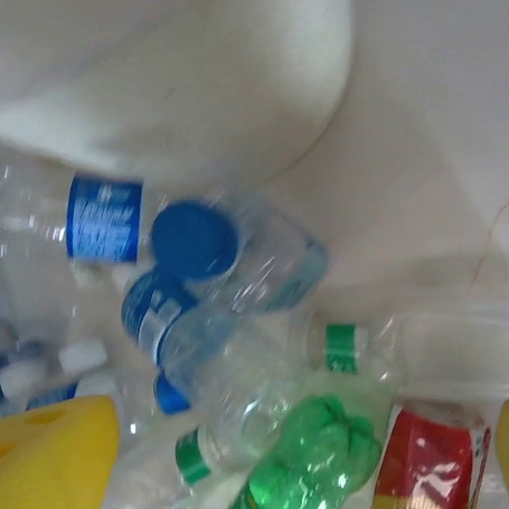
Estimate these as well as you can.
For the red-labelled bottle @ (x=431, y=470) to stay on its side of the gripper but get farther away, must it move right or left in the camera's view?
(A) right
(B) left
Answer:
A
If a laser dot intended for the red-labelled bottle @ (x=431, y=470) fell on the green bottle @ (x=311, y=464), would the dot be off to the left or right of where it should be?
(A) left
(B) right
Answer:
A
